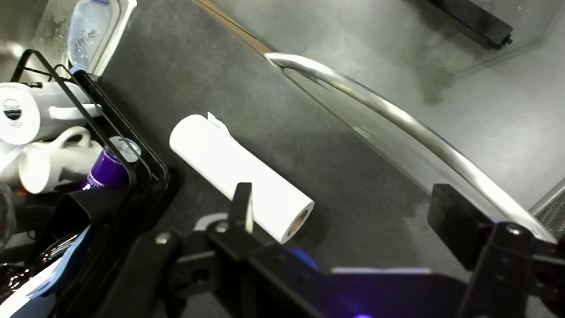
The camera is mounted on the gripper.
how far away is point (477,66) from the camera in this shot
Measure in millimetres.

1121

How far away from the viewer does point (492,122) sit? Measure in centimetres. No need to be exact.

111

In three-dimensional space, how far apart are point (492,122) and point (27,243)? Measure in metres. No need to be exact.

1.29

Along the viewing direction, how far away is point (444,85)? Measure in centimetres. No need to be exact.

117

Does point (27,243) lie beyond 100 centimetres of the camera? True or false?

false

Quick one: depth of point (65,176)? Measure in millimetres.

462

